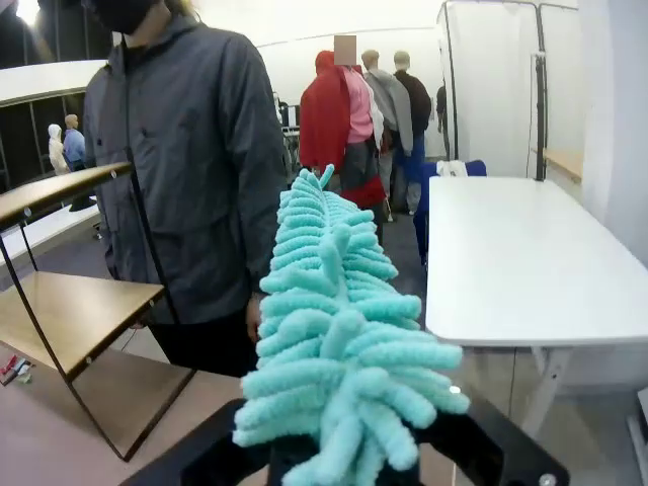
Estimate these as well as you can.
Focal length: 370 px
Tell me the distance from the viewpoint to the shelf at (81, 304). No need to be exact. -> 18 inches
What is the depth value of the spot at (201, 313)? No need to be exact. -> 28 inches
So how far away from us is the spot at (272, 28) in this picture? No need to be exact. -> 191 inches
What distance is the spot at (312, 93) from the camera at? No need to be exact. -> 80 inches
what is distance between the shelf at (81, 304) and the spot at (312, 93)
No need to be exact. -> 75 inches
